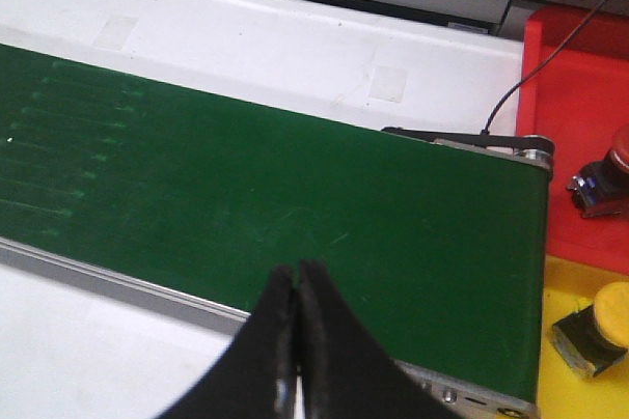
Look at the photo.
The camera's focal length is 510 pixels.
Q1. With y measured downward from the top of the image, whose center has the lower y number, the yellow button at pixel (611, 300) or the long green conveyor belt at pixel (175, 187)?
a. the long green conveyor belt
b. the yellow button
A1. a. the long green conveyor belt

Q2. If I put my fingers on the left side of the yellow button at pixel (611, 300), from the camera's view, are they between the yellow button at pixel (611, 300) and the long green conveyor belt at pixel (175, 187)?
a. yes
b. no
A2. a. yes

